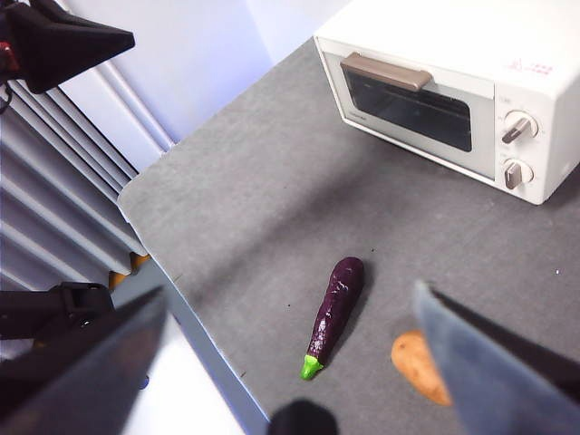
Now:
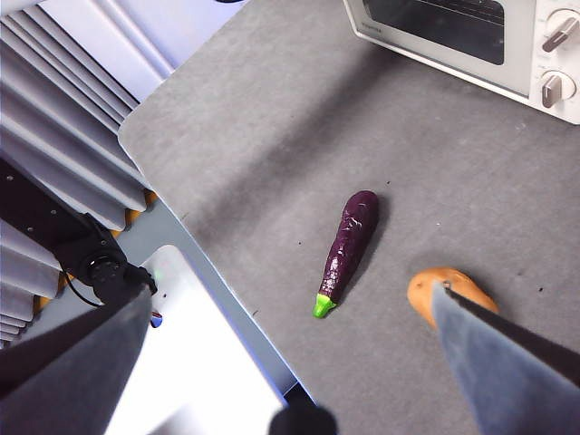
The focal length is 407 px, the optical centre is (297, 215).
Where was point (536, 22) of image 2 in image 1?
[496, 119]
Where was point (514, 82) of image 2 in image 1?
[481, 167]
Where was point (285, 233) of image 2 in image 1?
[275, 296]
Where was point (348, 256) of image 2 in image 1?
[335, 317]
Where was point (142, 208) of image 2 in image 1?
[127, 272]
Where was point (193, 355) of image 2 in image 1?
[178, 418]
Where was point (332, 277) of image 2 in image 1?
[319, 338]
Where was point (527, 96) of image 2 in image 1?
[493, 179]
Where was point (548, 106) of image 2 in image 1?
[511, 188]
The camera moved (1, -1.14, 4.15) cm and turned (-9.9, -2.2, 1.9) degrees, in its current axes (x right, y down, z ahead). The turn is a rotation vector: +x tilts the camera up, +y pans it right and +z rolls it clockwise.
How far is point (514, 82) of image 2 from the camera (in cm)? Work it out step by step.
In image 1: (481, 167)
Lens distortion: small
Corrected for the turn = (481, 167) rotated by (9.9, 2.2, -1.9) degrees = (505, 85)
Shift in x = 505 − 514 = -9 px, too small to triangulate
Estimated depth ≈ 47.0 cm
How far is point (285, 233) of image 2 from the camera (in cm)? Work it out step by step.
In image 1: (275, 296)
Lens distortion: small
Corrected for the turn = (275, 296) rotated by (9.9, 2.2, -1.9) degrees = (292, 225)
Shift in y = 225 − 233 = -8 px, too small to triangulate
Estimated depth ≈ 57.1 cm
